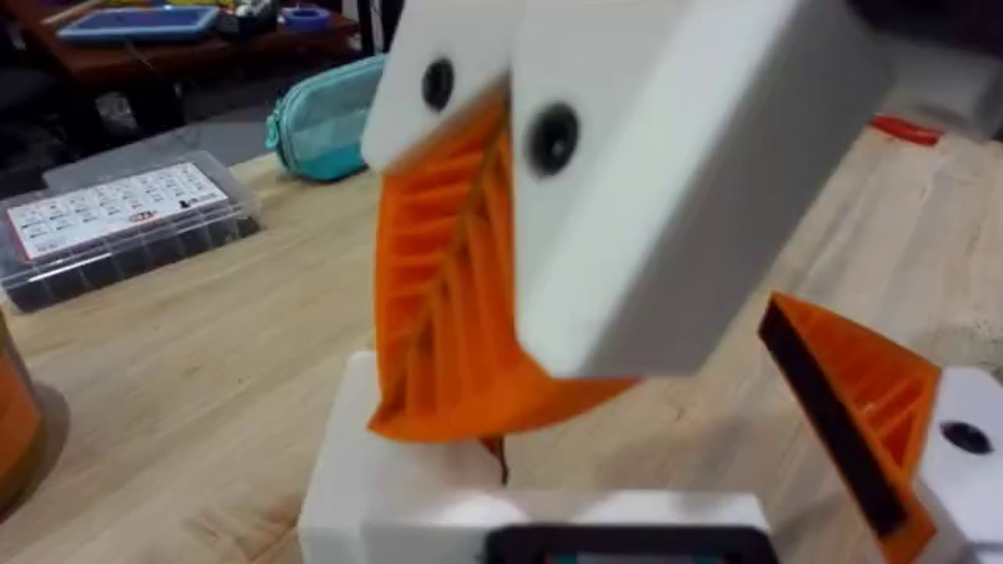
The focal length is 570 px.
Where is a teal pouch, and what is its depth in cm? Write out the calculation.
Pixel: (318, 116)
Endpoints: (309, 177), (329, 71)
Span in the image = sqrt((329 - 309)^2 + (177 - 71)^2) = 108 px
True span ≈ 11.1 cm
Depth = focal length * true span / span in the image = 570 * 11.1 / 108 = 58.6 cm
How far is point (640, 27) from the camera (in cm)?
7.8
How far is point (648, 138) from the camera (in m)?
0.078
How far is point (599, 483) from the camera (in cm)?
33.1
